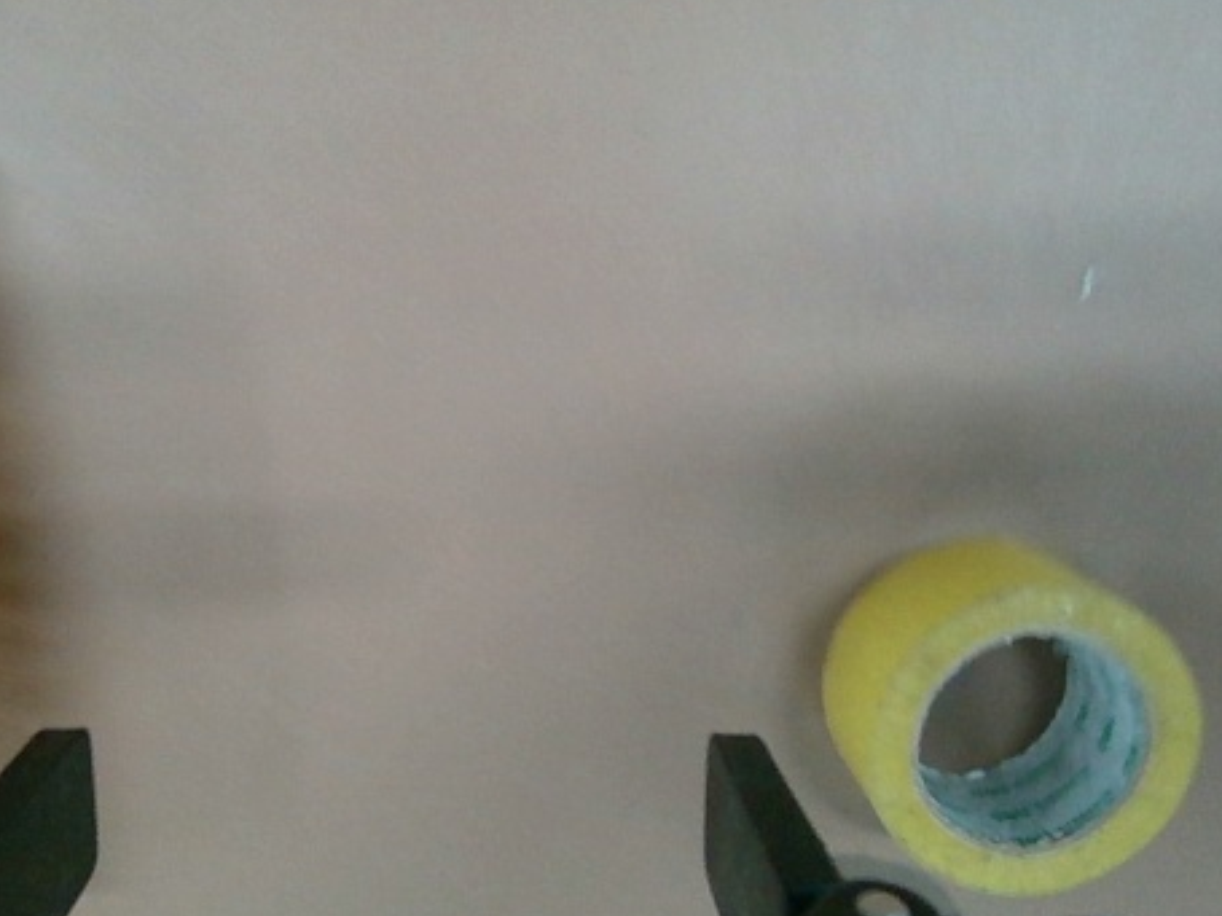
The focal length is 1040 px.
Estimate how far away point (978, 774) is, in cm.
38.2
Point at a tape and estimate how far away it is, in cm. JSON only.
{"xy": [1051, 817], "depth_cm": 34.5}
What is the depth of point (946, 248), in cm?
35.2
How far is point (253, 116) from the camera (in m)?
0.353
